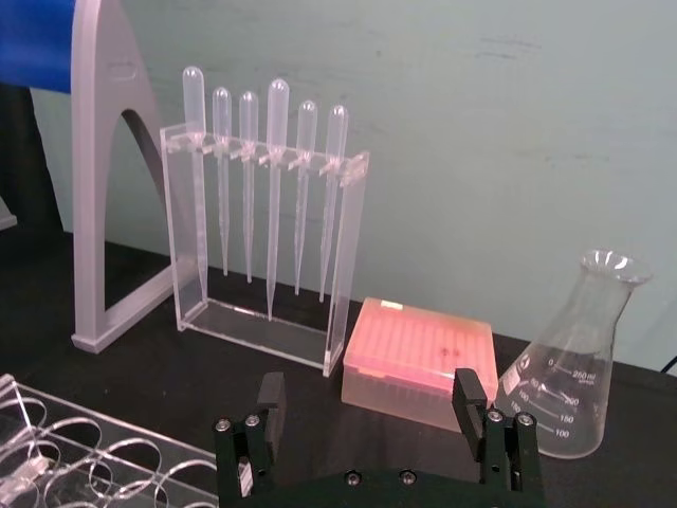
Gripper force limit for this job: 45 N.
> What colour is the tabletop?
black
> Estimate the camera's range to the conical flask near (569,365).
About 0.289 meters
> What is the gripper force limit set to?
45 N
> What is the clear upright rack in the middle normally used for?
holding pipettes upright
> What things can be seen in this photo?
A clear rack of plastic pipettes, a pink-lidded box, a glass flask, a clear tray with round holes, a pale grey stand with a blue part, and a black gripper on a dark table.
